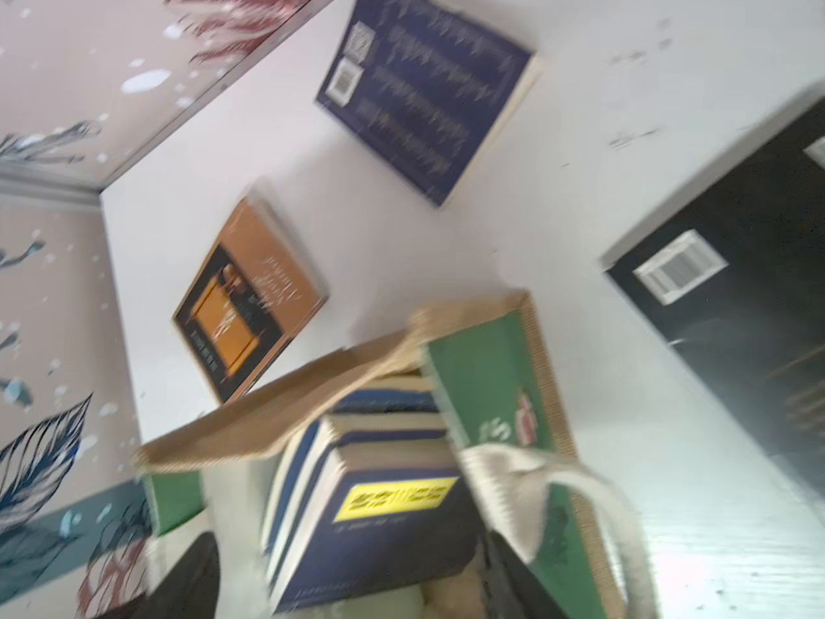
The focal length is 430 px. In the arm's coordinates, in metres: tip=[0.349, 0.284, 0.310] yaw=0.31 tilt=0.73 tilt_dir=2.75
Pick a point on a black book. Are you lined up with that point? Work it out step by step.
Black book: at (798, 272)
Spot straight below the gripper: (567, 372)
Gap right in the picture ≈ 0.125 m
Gap up in the picture ≈ 0.068 m
Picture right, in the arm's axes = (cos(yaw), sin(yaw)) = (cos(0.31), sin(0.31)) = (0.952, 0.305)
Picture up, in the arm's axes = (-sin(yaw), cos(yaw)) = (-0.305, 0.952)
Move = gap right × picture right + gap up × picture up = 0.125 × (0.952, 0.305) + 0.068 × (-0.305, 0.952) = (0.098, 0.103) m
Goal = tip + move = (0.349, 0.284) + (0.098, 0.103) = (0.447, 0.387) m
Length of the move = √(0.098² + 0.103²) = 0.142 m
Lined up (within 0.02 m)? 0.142 ≥ 0.02, so no
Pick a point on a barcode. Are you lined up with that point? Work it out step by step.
Barcode: at (685, 261)
Spot straight below the gripper: (567, 372)
Gap right in the picture ≈ 0.072 m
Gap up in the picture ≈ 0.077 m
Picture right, in the arm's axes = (cos(yaw), sin(yaw)) = (cos(0.31), sin(0.31)) = (0.952, 0.305)
Picture up, in the arm's axes = (-sin(yaw), cos(yaw)) = (-0.305, 0.952)
Move = gap right × picture right + gap up × picture up = 0.072 × (0.952, 0.305) + 0.077 × (-0.305, 0.952) = (0.045, 0.095) m
Goal = tip + move = (0.349, 0.284) + (0.045, 0.095) = (0.394, 0.379) m
Length of the move = √(0.045² + 0.095²) = 0.105 m
Lined up (within 0.02 m)? 0.105 ≥ 0.02, so no
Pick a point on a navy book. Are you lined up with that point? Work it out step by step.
Navy book: at (389, 528)
Spot straight below the gripper: (567, 372)
Gap right in the picture ≈ -0.091 m
Gap up in the picture ≈ -0.093 m
Picture right, in the arm's axes = (cos(yaw), sin(yaw)) = (cos(0.31), sin(0.31)) = (0.952, 0.305)
Picture up, in the arm's axes = (-sin(yaw), cos(yaw)) = (-0.305, 0.952)
Move = gap right × picture right + gap up × picture up = -0.091 × (0.952, 0.305) + (-0.093) × (-0.305, 0.952) = (-0.058, -0.116) m
Goal = tip + move = (0.349, 0.284) + (-0.058, -0.116) = (0.291, 0.168) m
Length of the move = √((-0.058)² + (-0.116)²) = 0.130 m
Lined up (within 0.02 m)? 0.130 ≥ 0.02, so no
